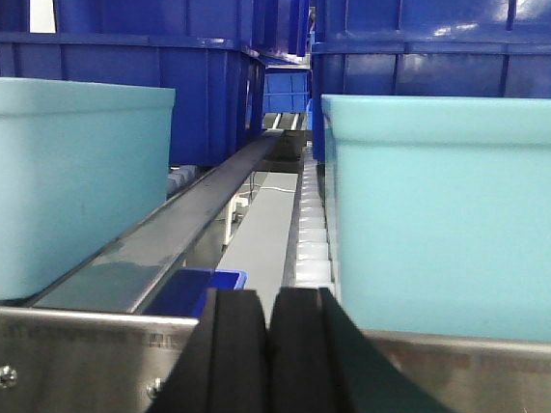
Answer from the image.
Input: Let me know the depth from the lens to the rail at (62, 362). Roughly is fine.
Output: Close to 21 cm.
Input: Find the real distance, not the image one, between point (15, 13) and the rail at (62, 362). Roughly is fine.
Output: About 80 cm apart.
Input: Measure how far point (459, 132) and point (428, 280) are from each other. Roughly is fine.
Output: The distance is about 7 cm.
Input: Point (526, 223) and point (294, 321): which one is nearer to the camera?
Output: Point (294, 321) is closer.
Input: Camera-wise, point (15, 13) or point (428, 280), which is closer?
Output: That would be point (428, 280).
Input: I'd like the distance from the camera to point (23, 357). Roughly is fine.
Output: The camera is 21 cm from point (23, 357).
